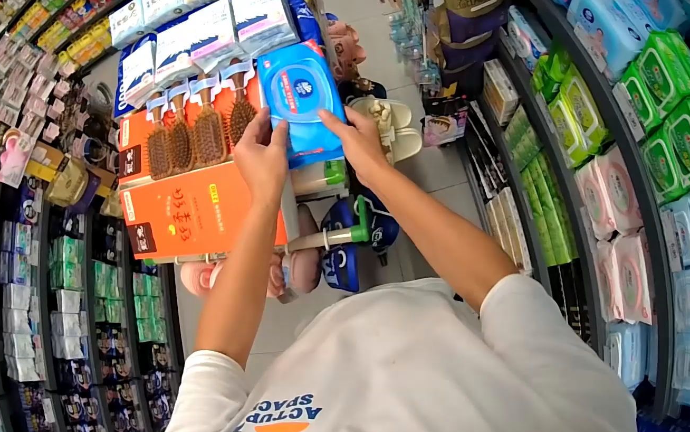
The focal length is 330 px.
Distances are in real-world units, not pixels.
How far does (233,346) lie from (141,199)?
0.401 metres

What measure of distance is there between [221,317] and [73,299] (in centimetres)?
114.9

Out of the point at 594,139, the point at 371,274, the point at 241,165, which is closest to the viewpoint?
the point at 241,165

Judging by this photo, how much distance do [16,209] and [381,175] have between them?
1402mm

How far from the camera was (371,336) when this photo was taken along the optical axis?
371mm

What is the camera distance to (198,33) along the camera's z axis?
1.626 ft

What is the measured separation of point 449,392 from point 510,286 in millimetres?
142

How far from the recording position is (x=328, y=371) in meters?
0.317

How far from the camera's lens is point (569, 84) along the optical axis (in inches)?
21.61

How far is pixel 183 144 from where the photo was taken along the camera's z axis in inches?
21.31

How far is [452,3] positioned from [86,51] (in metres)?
3.480

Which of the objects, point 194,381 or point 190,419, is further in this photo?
point 194,381

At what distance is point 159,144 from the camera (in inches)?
21.67

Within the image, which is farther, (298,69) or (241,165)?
(298,69)

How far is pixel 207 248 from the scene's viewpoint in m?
0.575

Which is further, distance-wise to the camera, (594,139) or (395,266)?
(395,266)

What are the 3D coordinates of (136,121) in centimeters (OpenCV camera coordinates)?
(-45.9, -20.8, 58.9)

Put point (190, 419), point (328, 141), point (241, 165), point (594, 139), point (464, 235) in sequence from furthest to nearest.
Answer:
point (594, 139) → point (328, 141) → point (241, 165) → point (464, 235) → point (190, 419)

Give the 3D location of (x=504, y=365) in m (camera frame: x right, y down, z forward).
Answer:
(0.140, 0.127, 0.231)

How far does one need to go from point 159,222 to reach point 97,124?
3.782 ft

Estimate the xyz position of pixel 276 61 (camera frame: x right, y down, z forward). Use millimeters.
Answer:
(-103, -244, 464)

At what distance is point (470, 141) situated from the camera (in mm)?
1326

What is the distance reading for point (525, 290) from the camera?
307 mm
